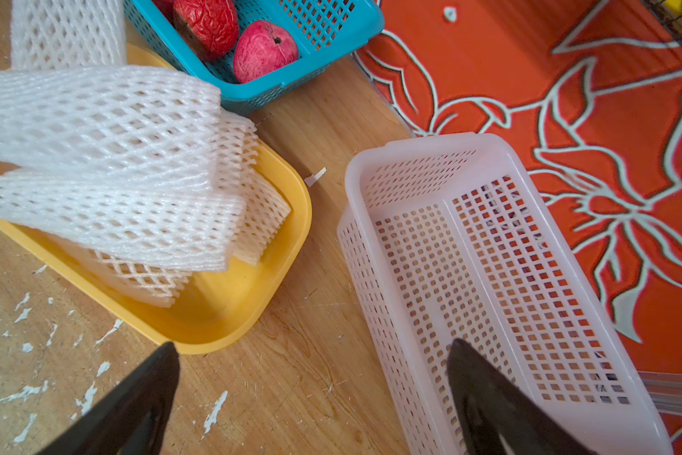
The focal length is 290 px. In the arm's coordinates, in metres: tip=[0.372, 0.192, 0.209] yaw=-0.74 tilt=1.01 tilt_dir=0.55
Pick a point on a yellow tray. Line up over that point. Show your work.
Yellow tray: pixel (224, 329)
Going straight down, the gripper lands at: (226, 354)
Error right in the picture ≈ -0.011 m
Error up in the picture ≈ 0.015 m
Picture right, in the arm's axes = (cos(yaw), sin(yaw)) = (cos(-0.74), sin(-0.74)) = (0.738, -0.674)
Picture up, in the arm's axes = (-sin(yaw), cos(yaw)) = (0.674, 0.738)
Move = error right * picture right + error up * picture up = -0.011 * (0.738, -0.674) + 0.015 * (0.674, 0.738) = (0.002, 0.018) m
Target = tip + move = (0.372, 0.192) + (0.002, 0.018) = (0.374, 0.210) m
Length of the move = sqrt(0.002^2 + 0.018^2) = 0.018 m
Lined up to begin with (within 0.02 m)? 0.018 < 0.02, so yes
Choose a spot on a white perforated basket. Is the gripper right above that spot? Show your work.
White perforated basket: pixel (490, 253)
Going straight down, the gripper lands at: (226, 354)
Error right in the picture ≈ 0.330 m
Error up in the picture ≈ 0.119 m
Picture right, in the arm's axes = (cos(yaw), sin(yaw)) = (cos(-0.74), sin(-0.74)) = (0.738, -0.674)
Picture up, in the arm's axes = (-sin(yaw), cos(yaw)) = (0.674, 0.738)
Move = error right * picture right + error up * picture up = 0.330 * (0.738, -0.674) + 0.119 * (0.674, 0.738) = (0.324, -0.135) m
Target = tip + move = (0.372, 0.192) + (0.324, -0.135) = (0.696, 0.057) m
Length of the move = sqrt(0.324^2 + (-0.135)^2) = 0.351 m
Lined up (within 0.02 m)? 0.351 >= 0.02, so no
